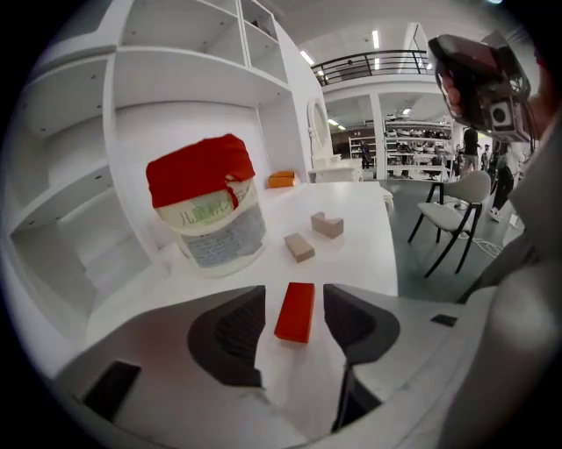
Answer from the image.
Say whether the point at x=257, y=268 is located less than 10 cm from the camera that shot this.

No.

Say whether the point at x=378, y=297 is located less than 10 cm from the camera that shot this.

Yes.

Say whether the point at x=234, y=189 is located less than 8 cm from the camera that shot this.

No.

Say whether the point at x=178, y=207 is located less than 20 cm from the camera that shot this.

Yes.

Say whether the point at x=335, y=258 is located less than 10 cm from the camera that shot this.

No.

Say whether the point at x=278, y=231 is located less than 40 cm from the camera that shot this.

Yes.

